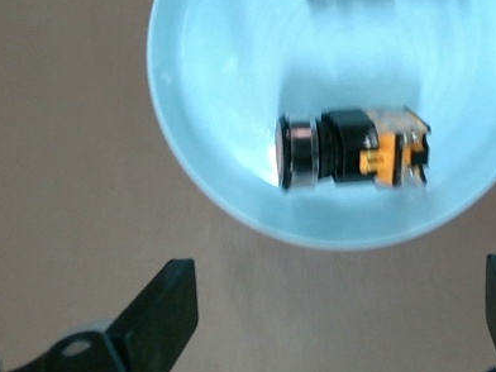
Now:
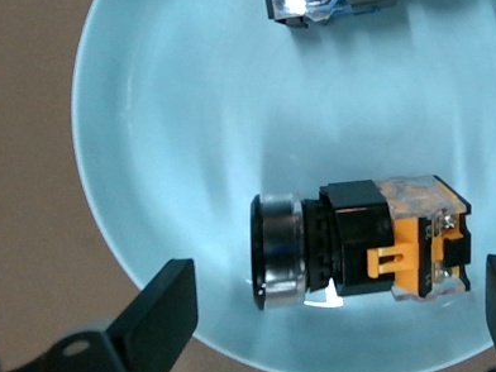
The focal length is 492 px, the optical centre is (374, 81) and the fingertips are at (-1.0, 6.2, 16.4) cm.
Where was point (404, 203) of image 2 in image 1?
[385, 124]
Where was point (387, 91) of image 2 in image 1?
[374, 45]
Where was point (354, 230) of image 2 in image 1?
[352, 140]
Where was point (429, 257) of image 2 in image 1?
[400, 160]
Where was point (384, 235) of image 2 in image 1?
[371, 145]
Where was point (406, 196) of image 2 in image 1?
[386, 120]
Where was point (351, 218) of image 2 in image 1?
[350, 132]
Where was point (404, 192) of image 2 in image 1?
[384, 118]
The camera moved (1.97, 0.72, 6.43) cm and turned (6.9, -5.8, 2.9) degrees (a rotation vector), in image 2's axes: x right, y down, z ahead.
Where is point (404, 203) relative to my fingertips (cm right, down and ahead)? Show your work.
Match in image 1: (385, 124)
Lens distortion: small
With the camera's turn undone = (385, 124) rotated by (-6.9, 5.8, -2.9) degrees = (440, 183)
Parallax in x = 440 - 404 = 36 px
Pixels from centre = 440 - 374 = 66 px
Depth = (focal length * move right - pixels from centre * move ahead) / parallax = (492 * 1.97 - 66 * 6.43) / 36 = (969.24 - 424.38) / 36 = 544.86 / 36 = 15.1 cm
Right of the camera = (x - centre x) * depth / focal length = (404 - 374) * 15.1 / 492 = 0.9 cm
Down from the camera = (y - centre y) * depth / focal length = (203 - 81) * 15.1 / 492 = 3.7 cm
From the fingertips = (right, down, depth) - fingertips = (0.9, 3.7, 15.1) - (-1.0, 6.2, 16.4) = (1.9, -2.5, -1.3) cm
If I closed now, would that point be between the fingertips? no
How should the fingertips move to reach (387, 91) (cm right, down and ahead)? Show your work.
Match in image 1: (374, 45)
Lens distortion: small
With the camera's turn undone = (374, 45) rotated by (-6.9, 5.8, -2.9) degrees = (424, 103)
Parallax in x = 424 - 387 = 37 px
Pixels from centre = 424 - 374 = 50 px
Depth = (focal length * move right - pixels from centre * move ahead) / parallax = (492 * 1.97 - 50 * 6.43) / 37 = (969.24 - 321.5) / 37 = 647.74 / 37 = 17.5 cm
Right of the camera = (x - centre x) * depth / focal length = (387 - 374) * 17.5 / 492 = 0.5 cm
Down from the camera = (y - centre y) * depth / focal length = (91 - 81) * 17.5 / 492 = 0.4 cm
From the fingertips = (right, down, depth) - fingertips = (0.5, 0.4, 17.5) - (-1.0, 6.2, 16.4) = (1.5, -5.8, 1.1) cm
If I closed now, would that point be between the fingertips? no
